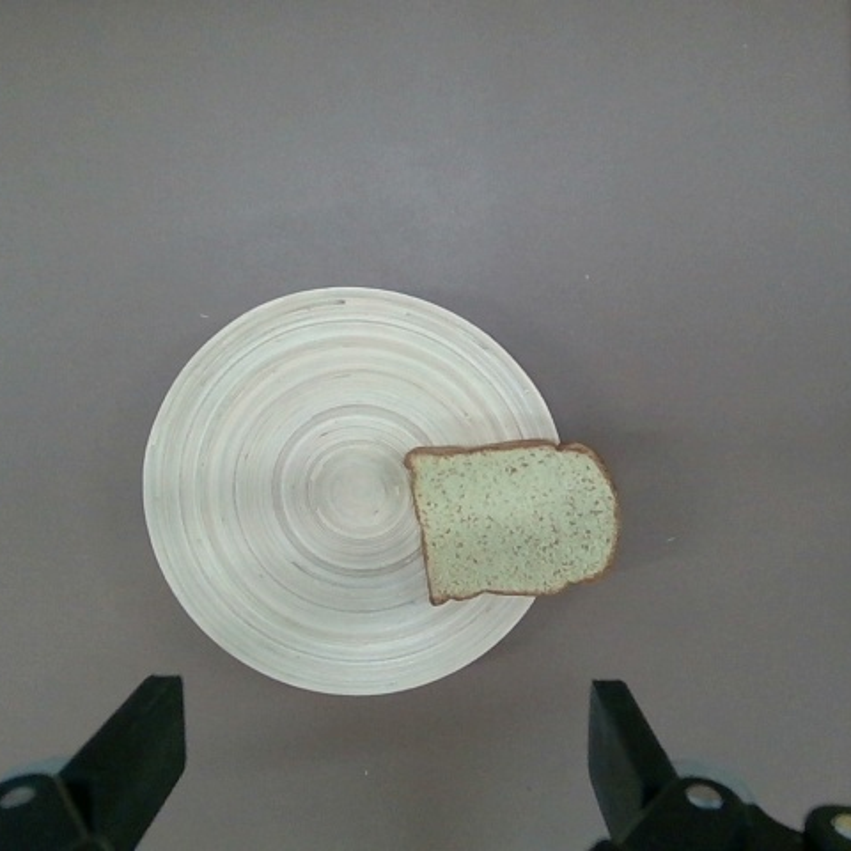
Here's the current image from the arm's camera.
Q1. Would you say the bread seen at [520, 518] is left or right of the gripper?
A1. right

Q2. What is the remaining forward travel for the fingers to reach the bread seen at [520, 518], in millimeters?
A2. 313 mm

